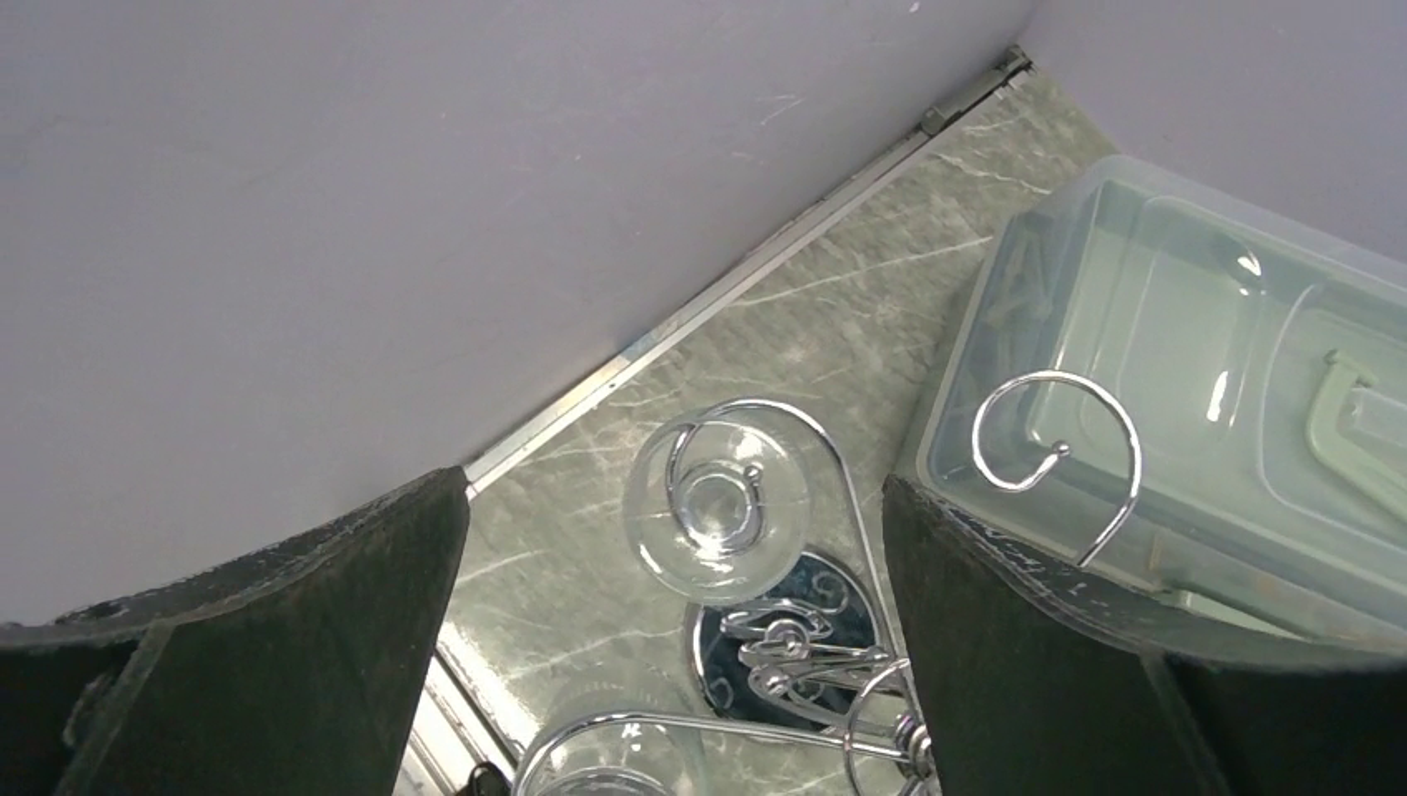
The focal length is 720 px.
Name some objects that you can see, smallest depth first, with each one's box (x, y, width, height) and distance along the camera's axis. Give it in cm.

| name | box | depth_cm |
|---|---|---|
| clear plastic container | [901, 158, 506, 490] | 37.0 |
| metal glass holder | [513, 370, 630, 426] | 51.4 |

